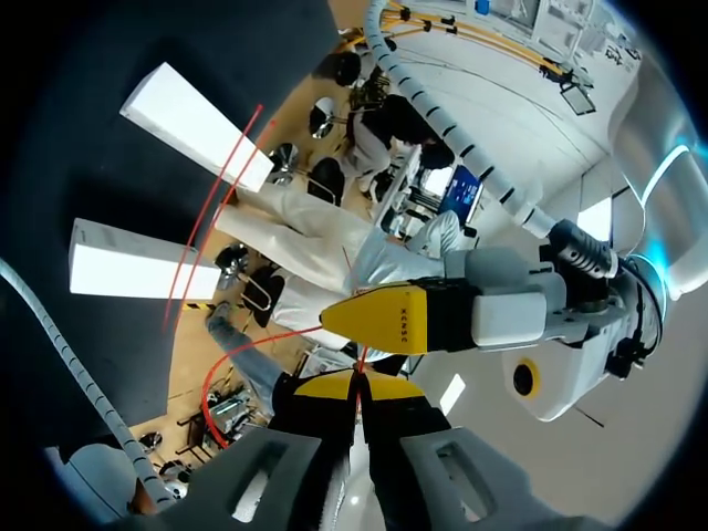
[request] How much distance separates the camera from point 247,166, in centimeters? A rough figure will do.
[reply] 31 centimeters from the camera.
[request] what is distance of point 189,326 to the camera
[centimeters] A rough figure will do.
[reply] Its depth is about 132 centimeters.
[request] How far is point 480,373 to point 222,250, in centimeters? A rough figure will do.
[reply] Best guess: 320 centimeters.
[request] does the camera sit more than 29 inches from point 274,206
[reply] yes
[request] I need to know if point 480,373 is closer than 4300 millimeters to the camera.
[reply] yes
